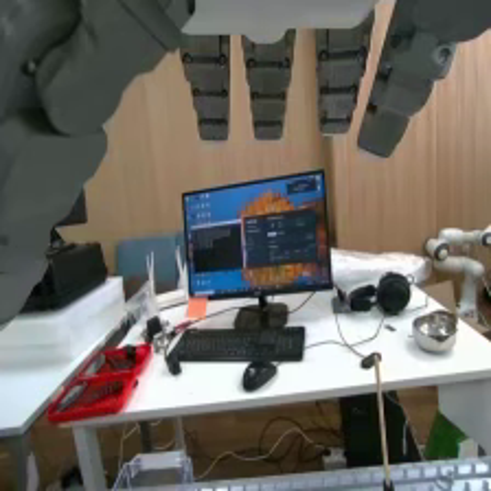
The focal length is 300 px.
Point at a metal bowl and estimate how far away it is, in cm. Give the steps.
Pixel: (435, 332)
Edge pixels: (413, 332), (454, 332)
Size in pixels = 454 - 413 = 41 px
Actual size ≈ 10.9 cm
Distance = focal length × actual size / size in pixels = 300 × 10.9 / 41 = 79.8 cm
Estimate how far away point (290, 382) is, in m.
0.810
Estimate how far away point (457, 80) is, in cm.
245.9
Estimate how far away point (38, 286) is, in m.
1.086
